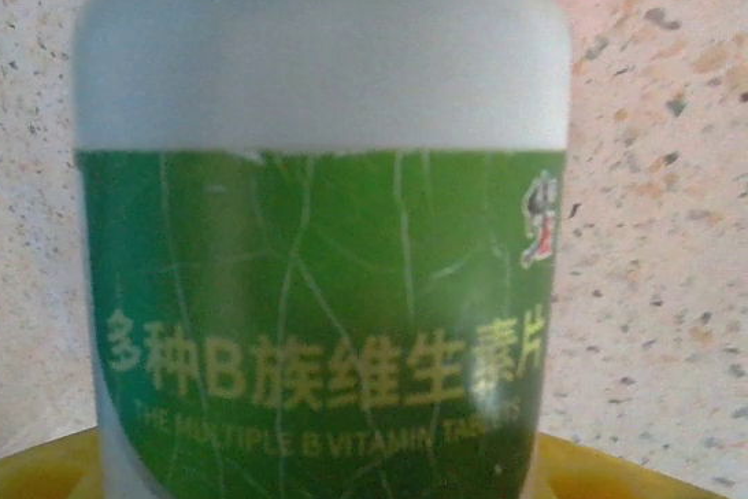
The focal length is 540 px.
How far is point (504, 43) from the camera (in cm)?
4.9
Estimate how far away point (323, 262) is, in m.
0.047
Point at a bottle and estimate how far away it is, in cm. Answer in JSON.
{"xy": [323, 106], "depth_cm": 4.6}
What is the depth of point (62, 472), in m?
0.070
